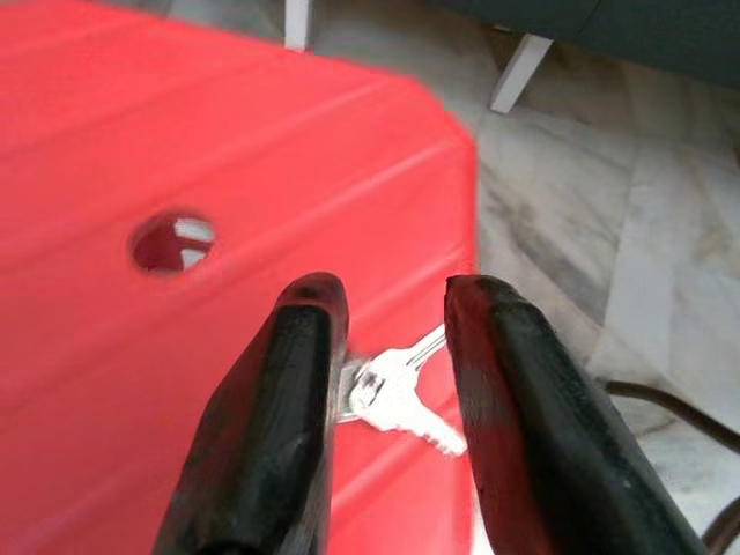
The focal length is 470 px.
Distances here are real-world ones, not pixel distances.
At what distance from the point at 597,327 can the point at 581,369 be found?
2.464 ft

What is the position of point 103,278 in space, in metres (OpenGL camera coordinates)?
(-0.094, -0.001, -0.164)

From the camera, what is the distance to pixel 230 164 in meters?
0.183

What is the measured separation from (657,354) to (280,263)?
2.485 feet

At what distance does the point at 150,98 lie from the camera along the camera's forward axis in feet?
0.623

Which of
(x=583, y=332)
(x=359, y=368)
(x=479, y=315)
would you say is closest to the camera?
(x=479, y=315)

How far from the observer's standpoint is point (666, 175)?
0.899m

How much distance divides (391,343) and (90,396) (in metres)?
0.099

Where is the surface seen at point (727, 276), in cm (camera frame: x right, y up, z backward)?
(64.5, -0.3, -83.3)

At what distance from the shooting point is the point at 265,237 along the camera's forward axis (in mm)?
176

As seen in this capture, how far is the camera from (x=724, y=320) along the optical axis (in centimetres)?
79.6

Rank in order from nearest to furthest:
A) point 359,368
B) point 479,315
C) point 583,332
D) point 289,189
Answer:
point 479,315
point 359,368
point 289,189
point 583,332

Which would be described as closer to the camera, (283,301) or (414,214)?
(283,301)

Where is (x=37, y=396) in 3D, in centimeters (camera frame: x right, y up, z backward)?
(-9.7, -3.5, -13.5)

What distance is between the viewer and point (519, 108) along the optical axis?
35.11 inches

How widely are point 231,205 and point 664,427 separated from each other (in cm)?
76.2

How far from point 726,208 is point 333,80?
986 millimetres

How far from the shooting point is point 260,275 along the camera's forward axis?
0.612ft

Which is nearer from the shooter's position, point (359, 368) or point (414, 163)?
point (359, 368)

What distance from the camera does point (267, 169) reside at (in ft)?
0.612

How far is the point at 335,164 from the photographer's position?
0.641 ft

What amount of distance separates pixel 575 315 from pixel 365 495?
67.2 cm
